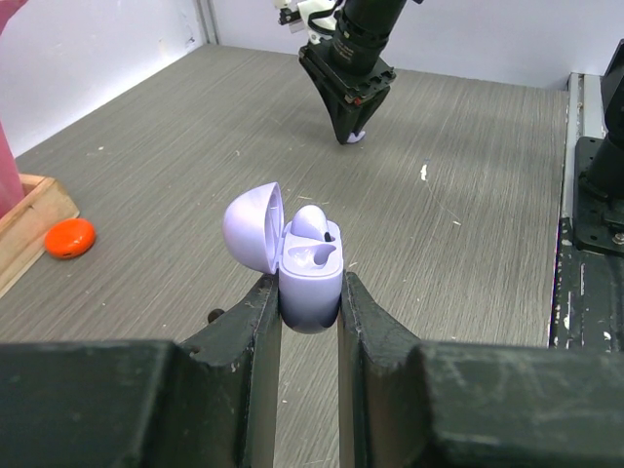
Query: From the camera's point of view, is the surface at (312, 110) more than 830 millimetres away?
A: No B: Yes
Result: A
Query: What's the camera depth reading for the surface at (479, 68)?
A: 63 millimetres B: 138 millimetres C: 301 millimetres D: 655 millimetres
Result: D
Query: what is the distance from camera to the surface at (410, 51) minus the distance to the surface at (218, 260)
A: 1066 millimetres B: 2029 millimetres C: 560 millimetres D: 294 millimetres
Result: D
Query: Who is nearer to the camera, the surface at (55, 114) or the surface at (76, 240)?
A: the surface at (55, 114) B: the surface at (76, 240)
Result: B
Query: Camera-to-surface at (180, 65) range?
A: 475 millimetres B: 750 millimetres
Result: B
